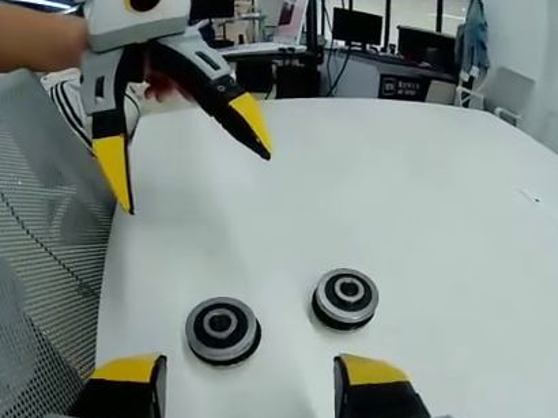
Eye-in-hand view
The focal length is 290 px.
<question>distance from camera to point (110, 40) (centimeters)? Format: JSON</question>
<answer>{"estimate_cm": 15.3}</answer>
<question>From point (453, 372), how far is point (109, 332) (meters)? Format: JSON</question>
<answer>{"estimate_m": 0.231}</answer>
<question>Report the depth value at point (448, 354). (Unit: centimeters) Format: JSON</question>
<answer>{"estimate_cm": 15.2}</answer>
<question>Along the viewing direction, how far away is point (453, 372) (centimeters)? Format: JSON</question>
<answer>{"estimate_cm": 14.0}</answer>
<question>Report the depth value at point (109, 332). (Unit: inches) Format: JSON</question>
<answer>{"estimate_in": 6.1}</answer>
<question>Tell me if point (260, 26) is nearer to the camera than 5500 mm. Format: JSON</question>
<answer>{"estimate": true}</answer>
